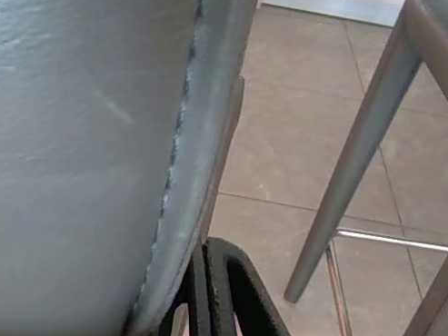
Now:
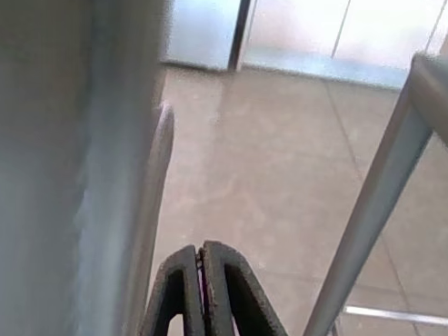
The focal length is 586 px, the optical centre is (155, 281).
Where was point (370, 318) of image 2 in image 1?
[364, 241]
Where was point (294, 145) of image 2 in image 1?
[308, 84]
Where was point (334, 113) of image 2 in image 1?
[350, 53]
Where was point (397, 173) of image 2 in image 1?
[389, 97]
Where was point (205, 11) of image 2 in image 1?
out of view
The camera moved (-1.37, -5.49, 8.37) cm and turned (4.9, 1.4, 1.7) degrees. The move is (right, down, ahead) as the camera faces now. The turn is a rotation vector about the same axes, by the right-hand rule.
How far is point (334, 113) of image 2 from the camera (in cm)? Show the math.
Same point in image 1: (350, 53)
Lens distortion: small
With the camera's turn undone = (350, 53) rotated by (-4.9, -1.4, -1.7) degrees = (323, 105)
Disparity in x = 323 − 334 = -11 px
Pixels from centre = 323 − 155 = 168 px
Depth = (focal length × move right − pixels from centre × move ahead) / disparity = (586 × (-1.37) − 168 × 8.37) / (-11) = (-802.82 − 1406.16) / (-11) = -2208.98 / (-11) = 200.8 cm
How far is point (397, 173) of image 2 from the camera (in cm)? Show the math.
Same point in image 1: (389, 97)
Lens distortion: small
With the camera's turn undone = (389, 97) rotated by (-4.9, -1.4, -1.7) degrees = (363, 146)
Disparity in x = 363 − 397 = -34 px
Pixels from centre = 363 − 155 = 208 px
Depth = (focal length × move right − pixels from centre × move ahead) / disparity = (586 × (-1.37) − 208 × 8.37) / (-34) = (-802.82 − 1740.96) / (-34) = -2543.78 / (-34) = 74.8 cm
